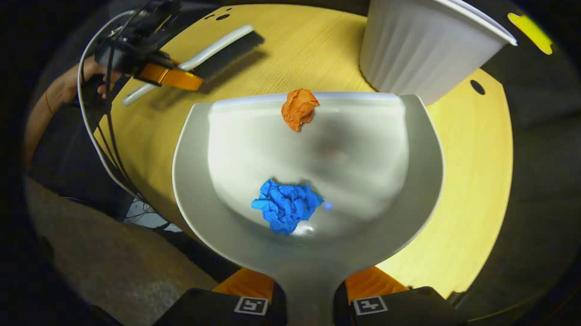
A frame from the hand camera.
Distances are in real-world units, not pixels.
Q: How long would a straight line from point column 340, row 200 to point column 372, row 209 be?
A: 1 inch
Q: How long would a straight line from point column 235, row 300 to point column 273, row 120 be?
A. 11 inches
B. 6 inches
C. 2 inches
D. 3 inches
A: B
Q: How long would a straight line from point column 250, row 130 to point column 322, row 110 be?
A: 3 inches
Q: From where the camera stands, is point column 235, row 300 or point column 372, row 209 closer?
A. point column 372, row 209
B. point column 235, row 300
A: B
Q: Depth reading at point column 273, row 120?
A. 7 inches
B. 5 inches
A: A
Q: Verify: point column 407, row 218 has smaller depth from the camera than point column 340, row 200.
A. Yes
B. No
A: A
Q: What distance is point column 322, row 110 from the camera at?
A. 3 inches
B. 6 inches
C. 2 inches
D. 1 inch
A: B
